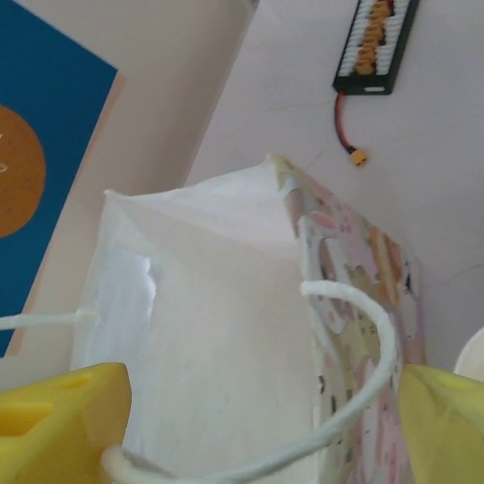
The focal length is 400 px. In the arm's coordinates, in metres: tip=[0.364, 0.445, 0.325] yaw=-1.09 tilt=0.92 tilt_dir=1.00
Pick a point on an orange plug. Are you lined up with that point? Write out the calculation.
Orange plug: at (355, 156)
Going straight down, the gripper lands at: (458, 369)
Gap right in the picture ≈ -0.073 m
Gap up in the picture ≈ 0.219 m
Picture right, in the arm's axes = (cos(yaw), sin(yaw)) = (cos(-1.09), sin(-1.09)) = (0.462, -0.887)
Picture up, in the arm's axes = (-sin(yaw), cos(yaw)) = (0.887, 0.462)
Move = gap right × picture right + gap up × picture up = -0.073 × (0.462, -0.887) + 0.219 × (0.887, 0.462) = (0.161, 0.166) m
Goal = tip + move = (0.364, 0.445) + (0.161, 0.166) = (0.525, 0.611) m
Distance to move = √(0.161² + 0.166²) = 0.231 m
Lined up (within 0.02 m)? 0.231 ≥ 0.02, so no
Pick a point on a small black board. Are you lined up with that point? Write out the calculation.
Small black board: at (374, 40)
Going straight down, the gripper lands at: (458, 369)
Gap right in the picture ≈ -0.037 m
Gap up in the picture ≈ 0.345 m
Picture right, in the arm's axes = (cos(yaw), sin(yaw)) = (cos(-1.09), sin(-1.09)) = (0.462, -0.887)
Picture up, in the arm's axes = (-sin(yaw), cos(yaw)) = (0.887, 0.462)
Move = gap right × picture right + gap up × picture up = -0.037 × (0.462, -0.887) + 0.345 × (0.887, 0.462) = (0.289, 0.192) m
Goal = tip + move = (0.364, 0.445) + (0.289, 0.192) = (0.653, 0.637) m
Distance to move = √(0.289² + 0.192²) = 0.347 m
Lined up (within 0.02 m)? 0.347 ≥ 0.02, so no
